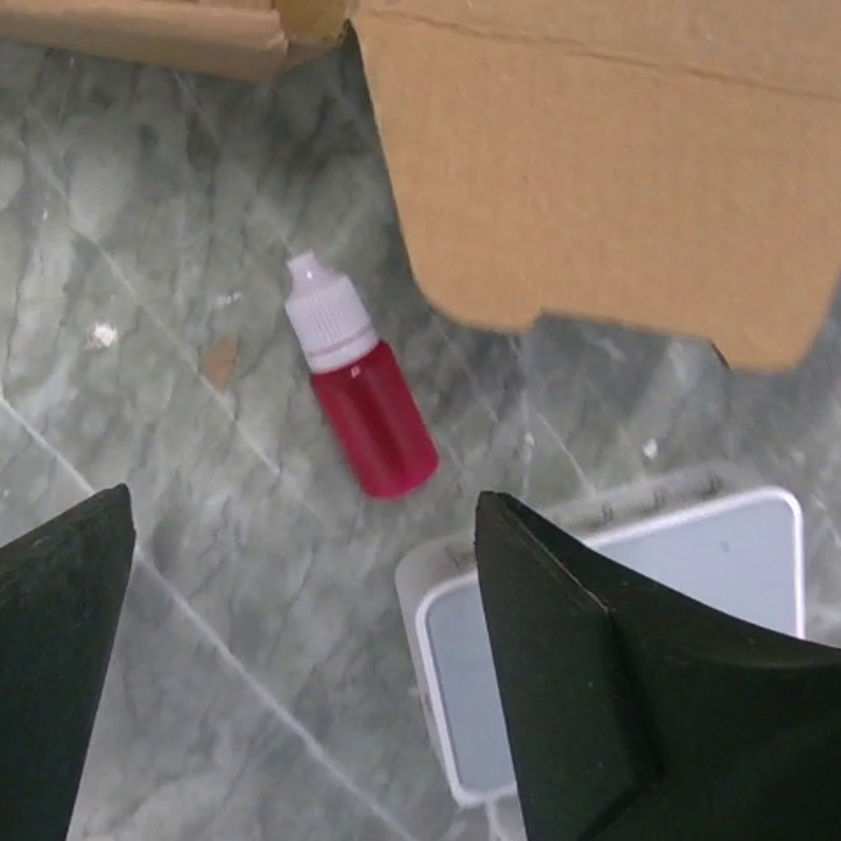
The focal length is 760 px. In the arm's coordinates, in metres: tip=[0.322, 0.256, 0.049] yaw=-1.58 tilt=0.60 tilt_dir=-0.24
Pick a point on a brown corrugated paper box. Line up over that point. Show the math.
Brown corrugated paper box: at (631, 141)
Where the gripper would land: (284, 445)
Error right in the picture: about 0.048 m
Error up in the picture: about 0.067 m
Picture right, in the arm's axes = (cos(yaw), sin(yaw)) = (cos(-1.58), sin(-1.58)) = (-0.009, -1.000)
Picture up, in the arm's axes = (-sin(yaw), cos(yaw)) = (1.000, -0.009)
Move = error right * picture right + error up * picture up = 0.048 * (-0.009, -1.000) + 0.067 * (1.000, -0.009) = (0.067, -0.049) m
New position = tip + move = (0.322, 0.256) + (0.067, -0.049) = (0.389, 0.207) m
Distance to move = sqrt(0.067^2 + (-0.049)^2) = 0.083 m
Lined up already (within 0.02 m)? 0.083 >= 0.02, so no
